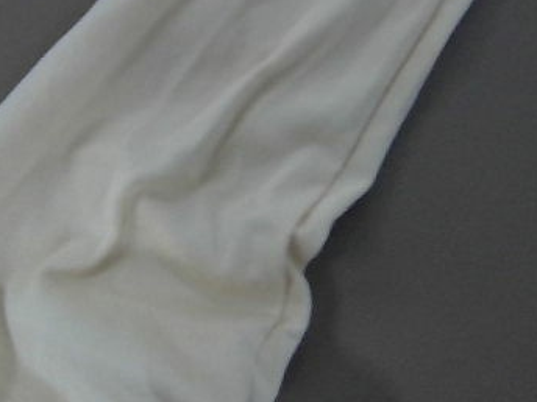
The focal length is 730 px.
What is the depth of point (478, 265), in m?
0.18
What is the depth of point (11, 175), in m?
0.19
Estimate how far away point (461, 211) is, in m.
0.19
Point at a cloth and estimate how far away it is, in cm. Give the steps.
Position in the image: (105, 293)
Edges: (90, 9), (376, 166)
Span in the image = sqrt((376 - 90)^2 + (166 - 9)^2) = 326 px
Physical span: about 8.4 cm
Distance = focal length * physical span / span in the image = 730 * 8.4 / 326 = 18.8 cm
